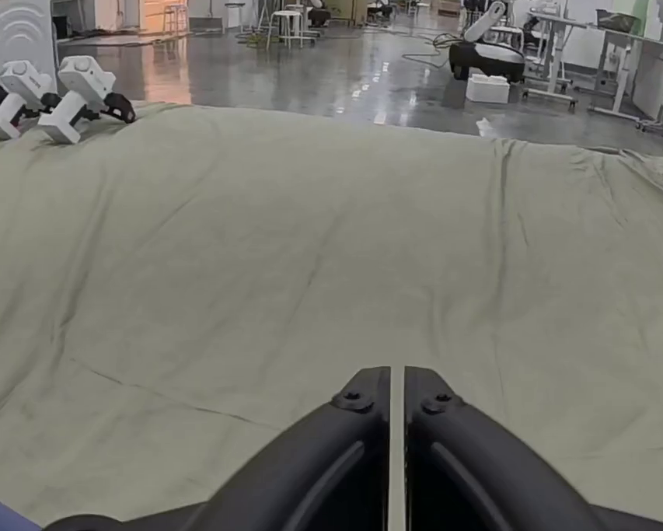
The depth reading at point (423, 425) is 86 mm.
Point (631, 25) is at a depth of 2576 mm.
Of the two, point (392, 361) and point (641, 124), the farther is point (641, 124).
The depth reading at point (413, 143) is 838 mm.
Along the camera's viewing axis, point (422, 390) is 97 mm out.
